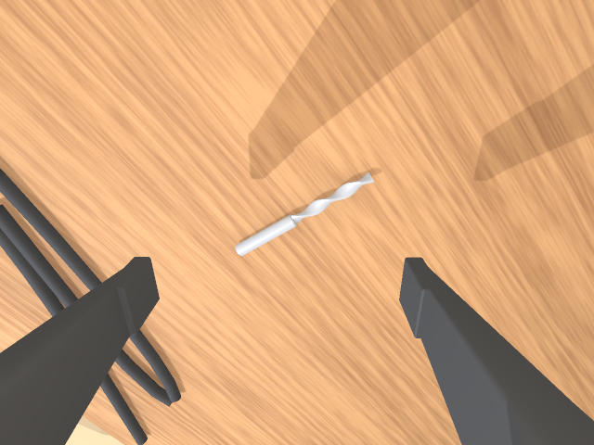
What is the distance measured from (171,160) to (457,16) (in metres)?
0.130

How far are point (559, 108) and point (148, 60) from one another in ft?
0.553

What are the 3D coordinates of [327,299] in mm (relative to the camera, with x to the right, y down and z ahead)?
(16, 41, 176)

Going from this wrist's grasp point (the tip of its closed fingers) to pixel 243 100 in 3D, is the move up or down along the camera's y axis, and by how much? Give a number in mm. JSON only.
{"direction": "up", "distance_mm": 71}

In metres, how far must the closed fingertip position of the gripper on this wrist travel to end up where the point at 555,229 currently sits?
0.136

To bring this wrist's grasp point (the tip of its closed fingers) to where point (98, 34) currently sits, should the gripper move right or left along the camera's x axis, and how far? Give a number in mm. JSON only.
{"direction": "left", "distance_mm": 72}

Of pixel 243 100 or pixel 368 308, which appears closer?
pixel 243 100

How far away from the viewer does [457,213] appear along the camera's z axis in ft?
0.506

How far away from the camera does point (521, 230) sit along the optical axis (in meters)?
0.156

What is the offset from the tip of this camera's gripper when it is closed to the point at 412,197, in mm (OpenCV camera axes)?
(60, -31, 38)

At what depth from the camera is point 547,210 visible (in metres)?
0.152

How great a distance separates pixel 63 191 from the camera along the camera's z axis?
6.22 inches

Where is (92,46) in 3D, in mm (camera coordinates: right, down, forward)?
(-82, -71, 133)

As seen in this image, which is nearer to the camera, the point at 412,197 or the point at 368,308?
the point at 412,197

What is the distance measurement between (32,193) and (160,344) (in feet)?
0.340

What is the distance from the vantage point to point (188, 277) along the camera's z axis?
17.4 centimetres

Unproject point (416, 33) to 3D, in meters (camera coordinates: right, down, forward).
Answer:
(0.046, -0.072, 0.126)

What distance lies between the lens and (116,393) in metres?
0.205

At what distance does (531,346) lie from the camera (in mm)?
183

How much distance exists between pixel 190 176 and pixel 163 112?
0.096 ft

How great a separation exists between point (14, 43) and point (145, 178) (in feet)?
0.233

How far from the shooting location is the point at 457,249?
0.162 meters

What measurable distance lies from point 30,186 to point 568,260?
263 mm

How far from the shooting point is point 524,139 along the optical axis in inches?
5.51
